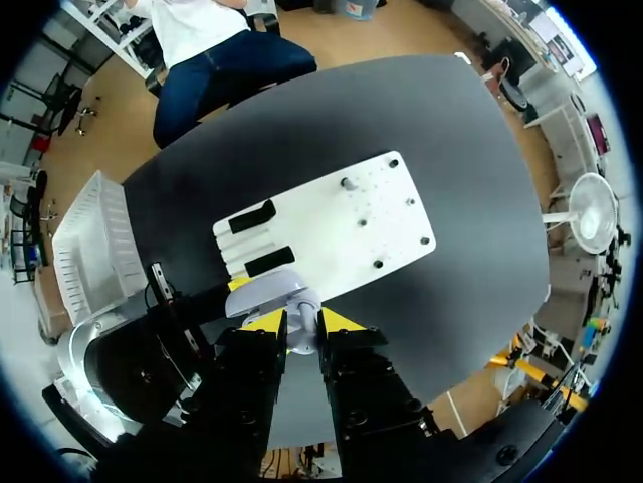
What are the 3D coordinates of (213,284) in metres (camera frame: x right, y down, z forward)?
(-0.149, 0.077, 0.300)

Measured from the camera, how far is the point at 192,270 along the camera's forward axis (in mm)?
300

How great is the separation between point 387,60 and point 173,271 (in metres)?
0.553

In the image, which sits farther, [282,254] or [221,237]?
[221,237]

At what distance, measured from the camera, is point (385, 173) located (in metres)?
0.285

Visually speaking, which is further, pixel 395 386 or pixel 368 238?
pixel 368 238

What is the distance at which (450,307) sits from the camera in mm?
288

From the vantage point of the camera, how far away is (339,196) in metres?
0.287

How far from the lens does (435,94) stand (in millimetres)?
289

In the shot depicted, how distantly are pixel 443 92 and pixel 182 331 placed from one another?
0.530m

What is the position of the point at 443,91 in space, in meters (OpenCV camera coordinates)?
(0.266, -0.286, 0.288)

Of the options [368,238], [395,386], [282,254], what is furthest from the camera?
[368,238]

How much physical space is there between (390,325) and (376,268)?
0.329 feet

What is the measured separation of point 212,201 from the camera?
0.299 metres

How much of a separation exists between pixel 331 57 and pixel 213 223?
141.1 cm

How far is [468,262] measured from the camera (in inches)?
11.30

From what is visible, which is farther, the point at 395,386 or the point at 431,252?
the point at 431,252

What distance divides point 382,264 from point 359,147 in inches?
6.79

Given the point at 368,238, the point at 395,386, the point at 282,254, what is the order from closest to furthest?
the point at 395,386
the point at 282,254
the point at 368,238

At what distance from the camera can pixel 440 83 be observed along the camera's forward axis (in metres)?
0.288

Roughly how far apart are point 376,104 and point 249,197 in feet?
0.837

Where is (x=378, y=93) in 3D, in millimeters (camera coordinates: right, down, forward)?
(117, -242, 292)

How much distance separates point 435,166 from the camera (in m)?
0.289
